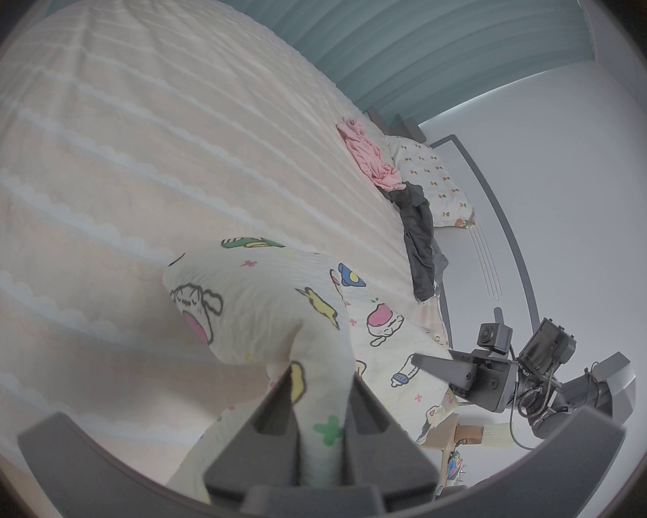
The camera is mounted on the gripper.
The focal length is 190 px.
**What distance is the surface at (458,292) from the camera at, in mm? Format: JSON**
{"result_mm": 825}

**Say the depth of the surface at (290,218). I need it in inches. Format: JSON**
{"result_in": 10.8}

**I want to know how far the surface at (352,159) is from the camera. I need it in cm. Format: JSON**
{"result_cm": 54.5}

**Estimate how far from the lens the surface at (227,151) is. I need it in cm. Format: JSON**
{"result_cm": 22.4}

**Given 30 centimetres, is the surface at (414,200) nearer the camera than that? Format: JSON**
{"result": false}

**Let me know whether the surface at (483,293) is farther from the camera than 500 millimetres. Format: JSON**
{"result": true}

